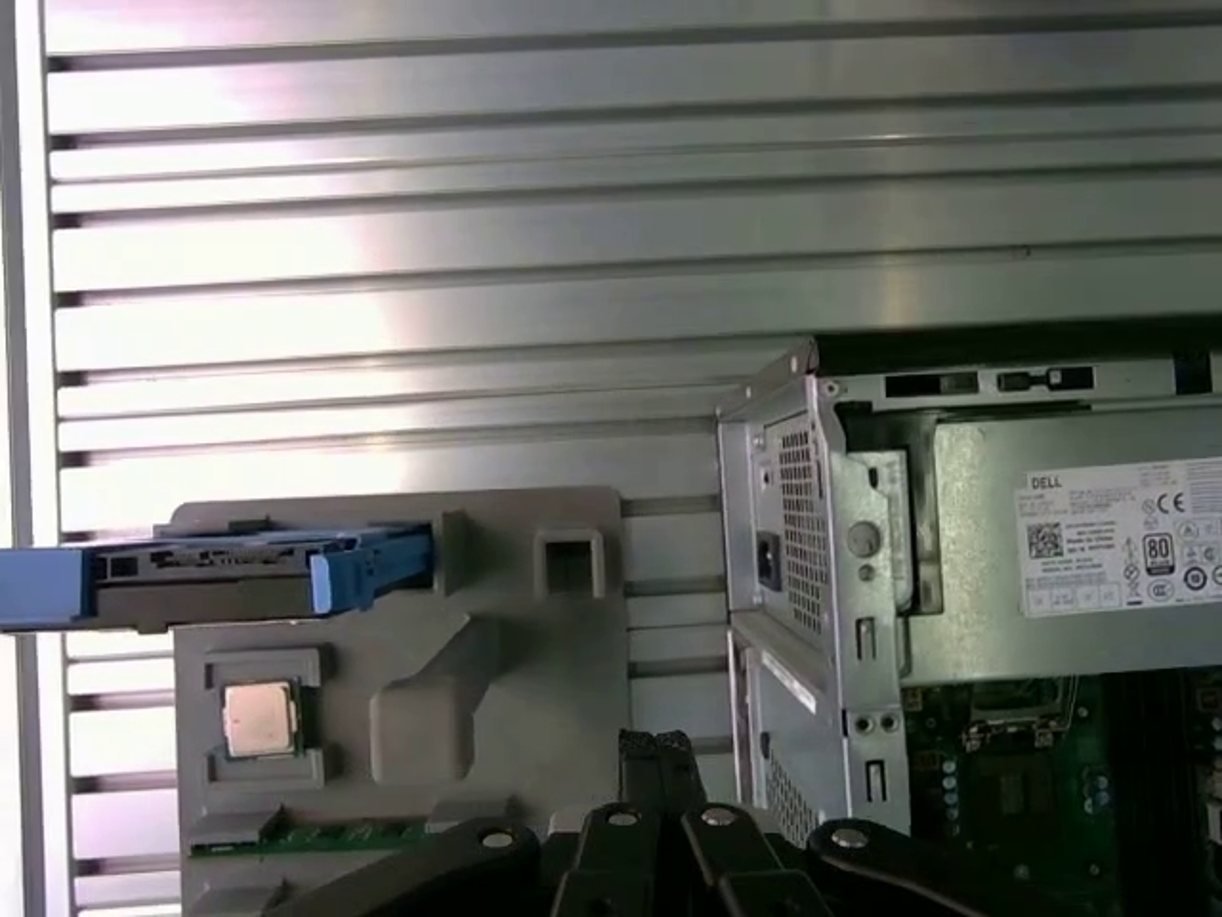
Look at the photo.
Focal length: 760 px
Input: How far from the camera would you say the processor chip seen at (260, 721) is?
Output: 346 mm.
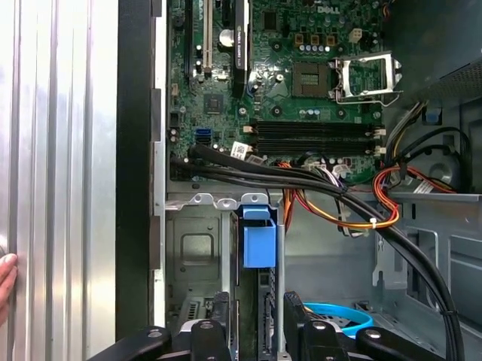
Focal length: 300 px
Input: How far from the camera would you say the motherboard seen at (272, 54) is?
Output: 338 mm.
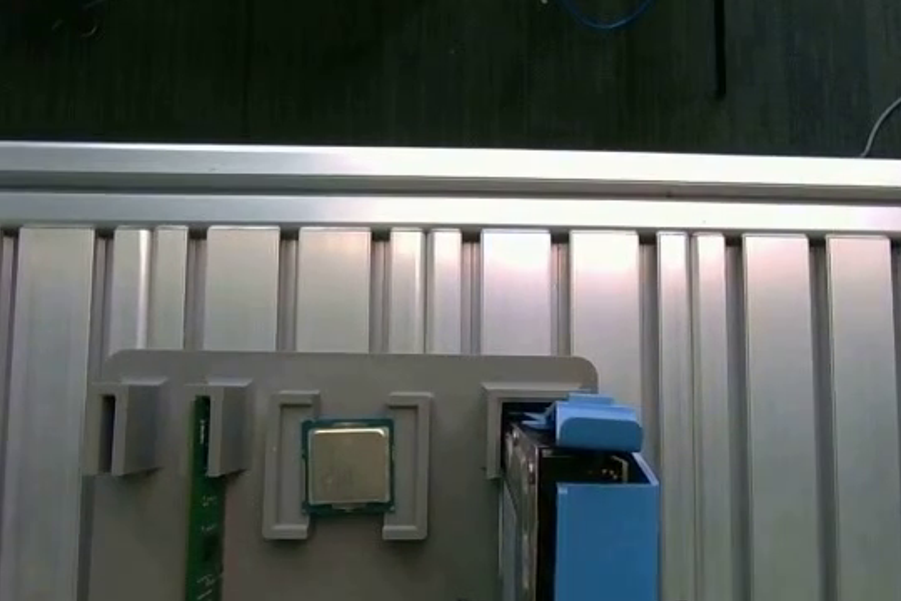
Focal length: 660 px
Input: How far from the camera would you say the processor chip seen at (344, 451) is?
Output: 261 mm.
